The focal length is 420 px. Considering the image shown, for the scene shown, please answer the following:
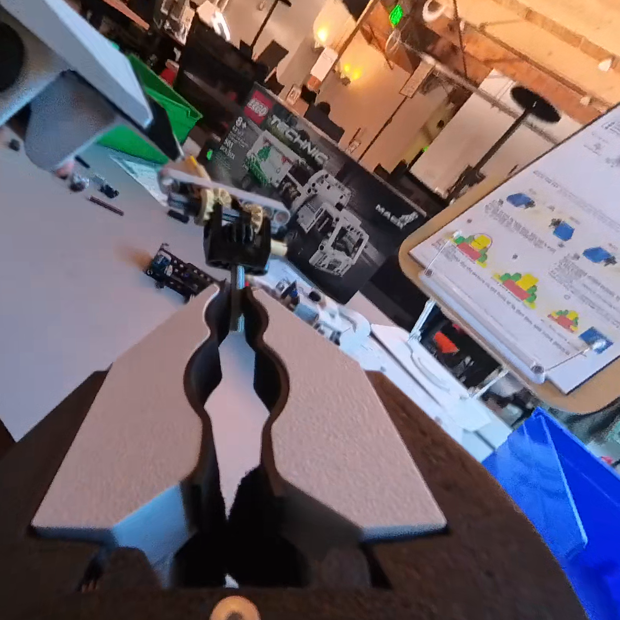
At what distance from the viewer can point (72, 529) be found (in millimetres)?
57

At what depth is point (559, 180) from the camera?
72.5 centimetres

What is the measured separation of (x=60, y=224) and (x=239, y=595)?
40.6 centimetres

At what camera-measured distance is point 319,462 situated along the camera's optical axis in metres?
0.074

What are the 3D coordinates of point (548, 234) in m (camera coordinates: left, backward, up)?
(-0.331, -0.687, 0.104)

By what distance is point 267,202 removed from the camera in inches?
6.39

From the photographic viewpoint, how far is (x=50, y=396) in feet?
0.730

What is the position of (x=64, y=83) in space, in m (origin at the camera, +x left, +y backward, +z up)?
(0.118, -0.188, 0.106)

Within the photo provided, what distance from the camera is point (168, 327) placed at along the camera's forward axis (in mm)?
105

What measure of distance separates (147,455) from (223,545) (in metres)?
0.183

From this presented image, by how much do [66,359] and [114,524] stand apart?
0.763 feet

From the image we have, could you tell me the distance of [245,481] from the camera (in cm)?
25.7

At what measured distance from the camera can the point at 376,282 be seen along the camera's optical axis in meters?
1.747

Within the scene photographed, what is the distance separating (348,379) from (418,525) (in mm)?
34
